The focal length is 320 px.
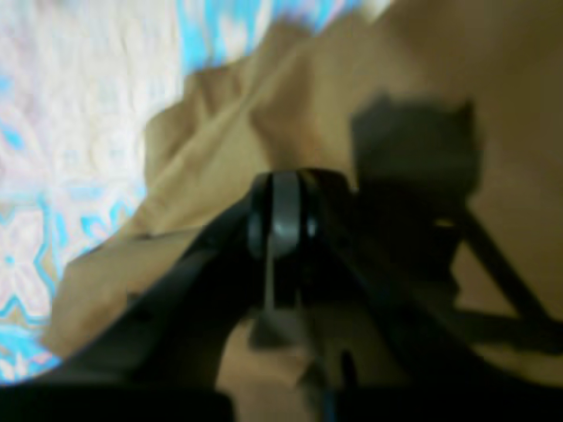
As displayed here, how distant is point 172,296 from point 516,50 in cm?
14.2

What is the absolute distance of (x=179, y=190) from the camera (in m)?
0.154

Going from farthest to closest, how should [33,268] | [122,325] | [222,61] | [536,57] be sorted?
1. [33,268]
2. [222,61]
3. [536,57]
4. [122,325]

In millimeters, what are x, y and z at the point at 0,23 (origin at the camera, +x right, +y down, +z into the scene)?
(-170, -114, 192)

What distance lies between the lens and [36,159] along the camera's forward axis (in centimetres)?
19.7

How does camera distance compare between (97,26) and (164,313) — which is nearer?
(164,313)

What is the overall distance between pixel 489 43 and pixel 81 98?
20.2 cm

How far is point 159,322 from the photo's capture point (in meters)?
0.062

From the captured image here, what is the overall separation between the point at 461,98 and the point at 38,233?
0.245m

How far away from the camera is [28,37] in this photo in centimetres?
18.7

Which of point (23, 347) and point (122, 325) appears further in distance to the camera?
point (23, 347)

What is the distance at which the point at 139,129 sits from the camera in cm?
17.4

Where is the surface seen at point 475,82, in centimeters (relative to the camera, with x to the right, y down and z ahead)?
(7.3, -4.9, 12.0)

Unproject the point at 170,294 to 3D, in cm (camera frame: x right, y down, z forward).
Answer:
(-2.4, 1.8, 6.8)

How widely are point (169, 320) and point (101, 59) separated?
172 mm

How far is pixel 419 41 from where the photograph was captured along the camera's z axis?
0.396 ft

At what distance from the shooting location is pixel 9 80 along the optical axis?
7.69 inches

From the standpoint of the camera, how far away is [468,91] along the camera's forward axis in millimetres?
121

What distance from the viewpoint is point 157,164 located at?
170 millimetres

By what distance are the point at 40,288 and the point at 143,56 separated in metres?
0.162

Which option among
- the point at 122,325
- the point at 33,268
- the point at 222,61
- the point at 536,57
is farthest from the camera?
the point at 33,268

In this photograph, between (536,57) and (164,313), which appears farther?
(536,57)

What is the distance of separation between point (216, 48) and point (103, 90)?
2.78 inches
